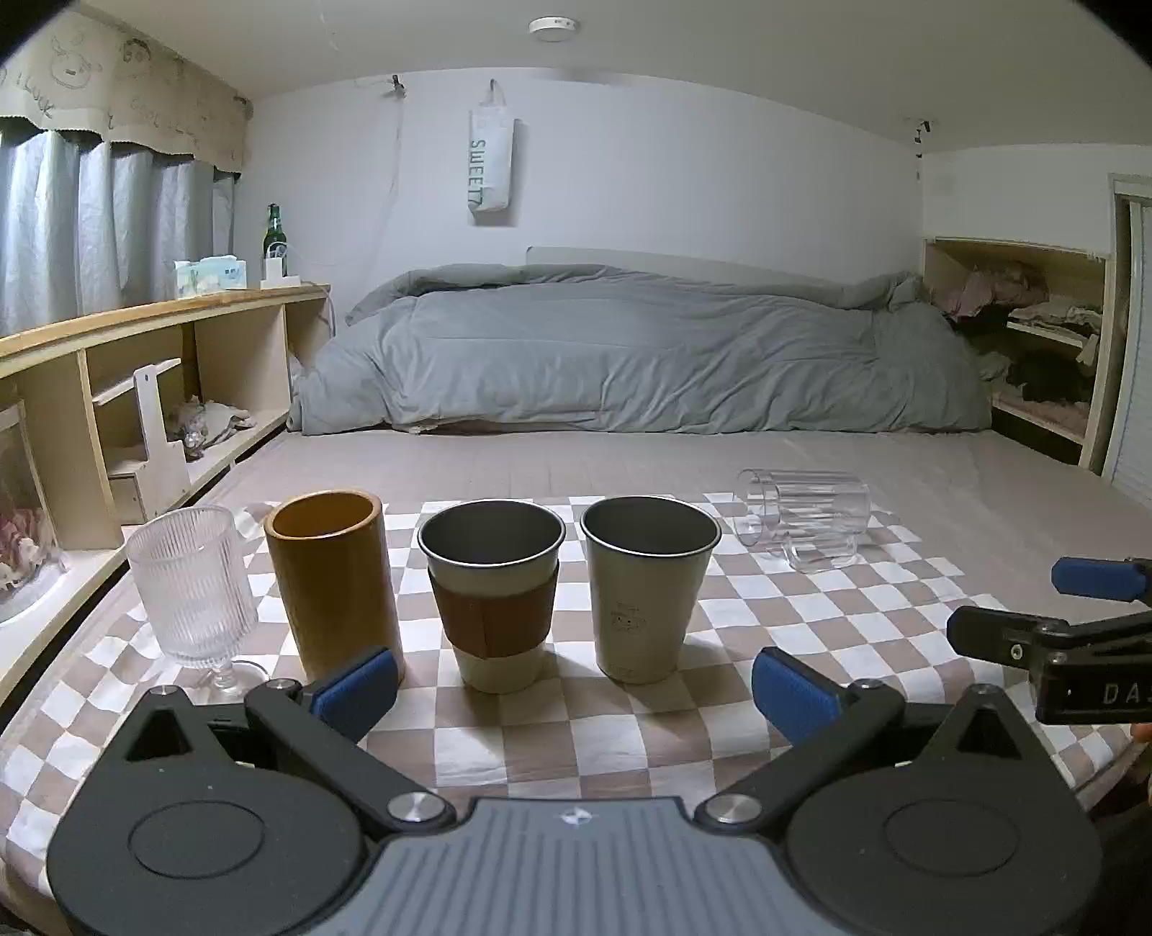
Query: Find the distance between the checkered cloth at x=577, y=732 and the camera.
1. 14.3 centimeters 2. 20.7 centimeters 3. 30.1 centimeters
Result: 3.
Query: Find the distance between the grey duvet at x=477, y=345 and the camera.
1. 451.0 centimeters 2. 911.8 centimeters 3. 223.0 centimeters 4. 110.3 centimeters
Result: 4.
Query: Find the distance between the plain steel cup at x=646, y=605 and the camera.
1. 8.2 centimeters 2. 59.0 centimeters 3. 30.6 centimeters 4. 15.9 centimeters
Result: 3.
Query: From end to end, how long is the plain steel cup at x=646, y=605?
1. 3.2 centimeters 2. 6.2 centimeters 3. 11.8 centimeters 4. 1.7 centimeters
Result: 3.
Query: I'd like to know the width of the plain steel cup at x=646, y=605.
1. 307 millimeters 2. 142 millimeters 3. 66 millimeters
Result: 3.
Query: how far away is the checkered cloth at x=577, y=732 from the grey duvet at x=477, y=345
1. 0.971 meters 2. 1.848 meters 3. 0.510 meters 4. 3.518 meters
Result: 1.
